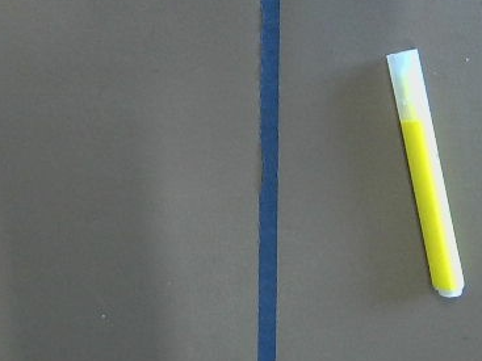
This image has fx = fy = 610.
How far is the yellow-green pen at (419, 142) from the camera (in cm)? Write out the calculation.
Actual span ≈ 13.3 cm
Edge pixels: (401, 51), (451, 297)
Span in pixels = sqrt((451 - 401)^2 + (297 - 51)^2) = 251 px
Distance from the camera = focal length * actual span / span in pixels = 610 * 13.3 / 251 = 32.3 cm
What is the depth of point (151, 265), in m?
0.342
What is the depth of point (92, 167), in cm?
33.9
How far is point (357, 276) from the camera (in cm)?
33.4
